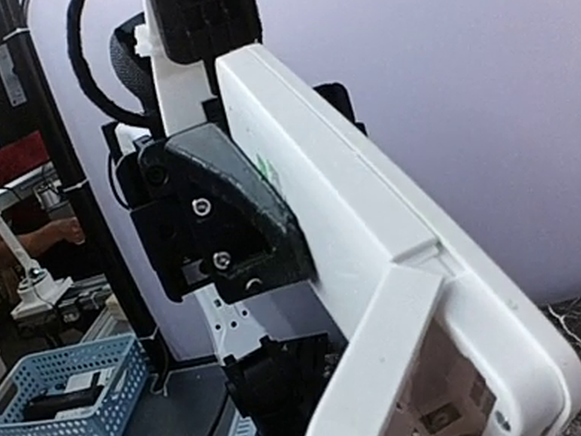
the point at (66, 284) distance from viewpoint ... 1355 mm
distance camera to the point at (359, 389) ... 68 mm
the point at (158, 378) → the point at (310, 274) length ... 793 mm
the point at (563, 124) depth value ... 637 mm
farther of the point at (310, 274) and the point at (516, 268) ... The point at (516, 268)
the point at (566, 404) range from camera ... 62 mm
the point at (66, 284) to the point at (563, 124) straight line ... 1285 mm
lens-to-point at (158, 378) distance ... 841 mm
